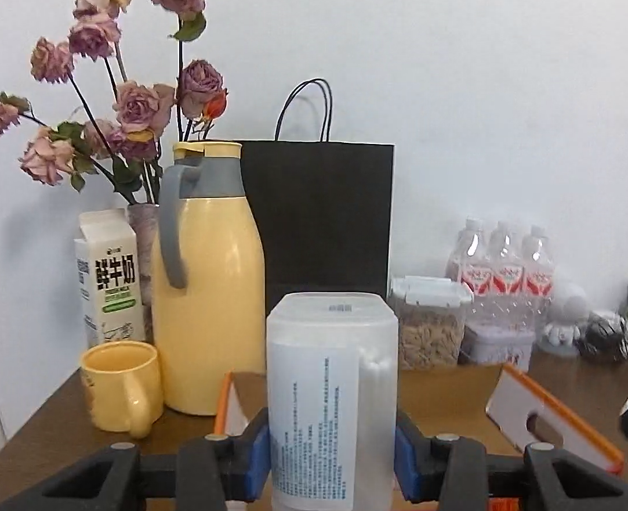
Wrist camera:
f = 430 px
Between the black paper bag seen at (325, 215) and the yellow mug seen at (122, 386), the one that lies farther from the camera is the black paper bag.
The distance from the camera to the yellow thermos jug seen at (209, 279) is 45.7 cm.
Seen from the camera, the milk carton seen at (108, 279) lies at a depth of 53.1 cm.
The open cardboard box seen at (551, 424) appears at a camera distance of 36.6 cm.
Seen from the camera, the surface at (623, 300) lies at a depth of 74.5 cm.
